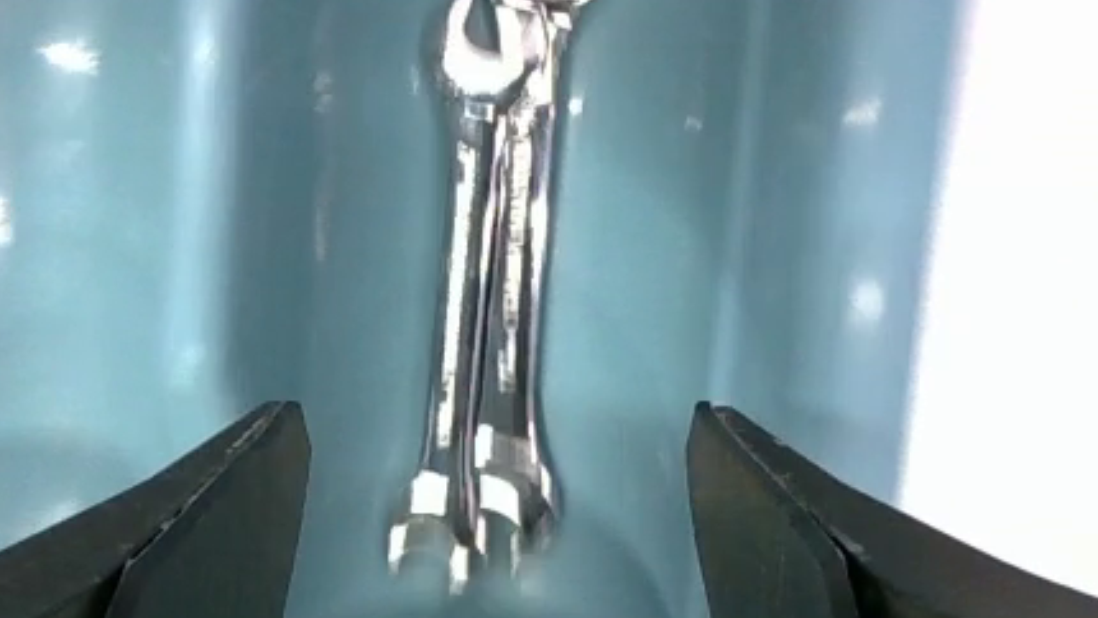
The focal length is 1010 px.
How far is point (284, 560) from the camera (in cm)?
13.7
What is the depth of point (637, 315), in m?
0.256
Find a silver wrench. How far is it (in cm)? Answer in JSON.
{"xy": [440, 524], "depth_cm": 26.5}
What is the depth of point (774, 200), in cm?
19.7
